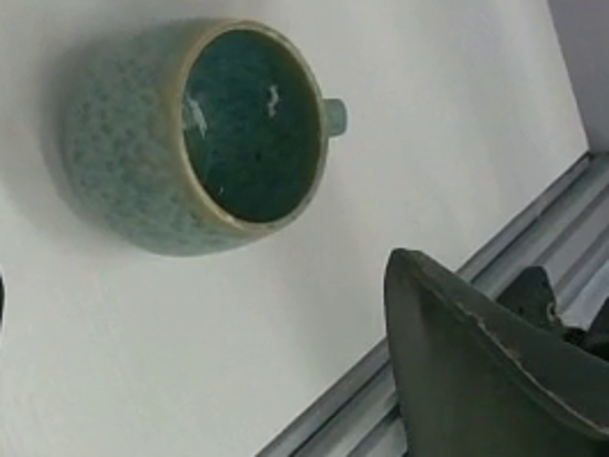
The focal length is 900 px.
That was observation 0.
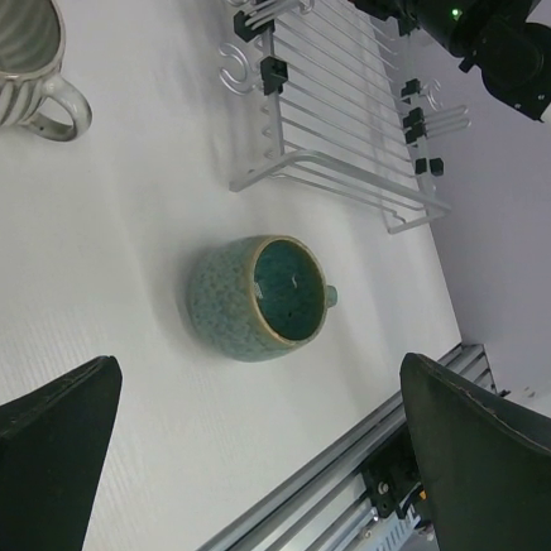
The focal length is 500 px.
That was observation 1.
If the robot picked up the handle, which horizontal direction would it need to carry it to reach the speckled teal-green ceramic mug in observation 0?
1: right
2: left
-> 2: left
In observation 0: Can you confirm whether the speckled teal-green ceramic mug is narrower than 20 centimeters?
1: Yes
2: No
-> 1: Yes
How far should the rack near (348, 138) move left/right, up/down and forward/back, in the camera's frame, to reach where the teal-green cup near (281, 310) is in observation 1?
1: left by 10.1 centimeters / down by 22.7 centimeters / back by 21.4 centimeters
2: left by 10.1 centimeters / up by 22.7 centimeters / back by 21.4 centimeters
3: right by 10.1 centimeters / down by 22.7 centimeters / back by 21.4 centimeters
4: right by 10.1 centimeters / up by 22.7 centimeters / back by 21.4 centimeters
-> 1: left by 10.1 centimeters / down by 22.7 centimeters / back by 21.4 centimeters
